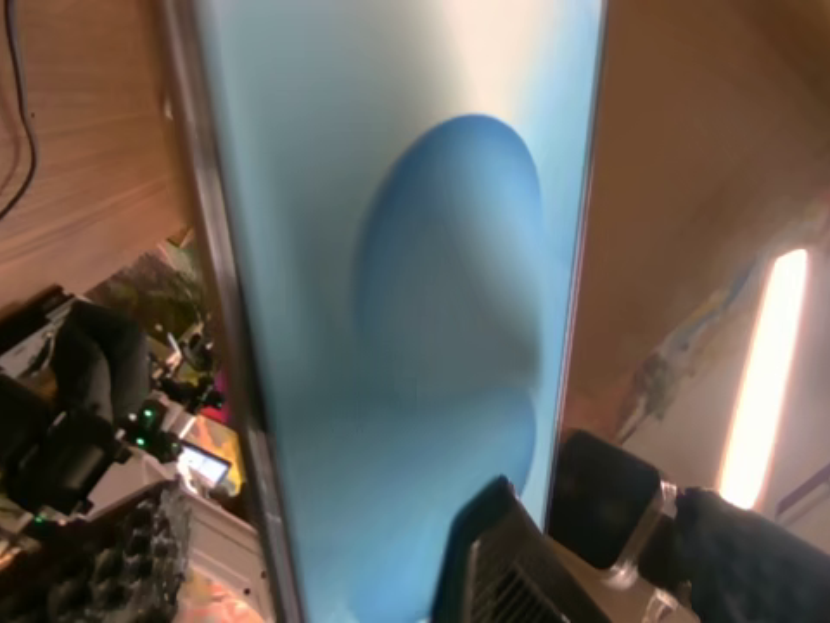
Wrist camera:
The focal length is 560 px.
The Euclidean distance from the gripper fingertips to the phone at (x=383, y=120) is 64 mm.
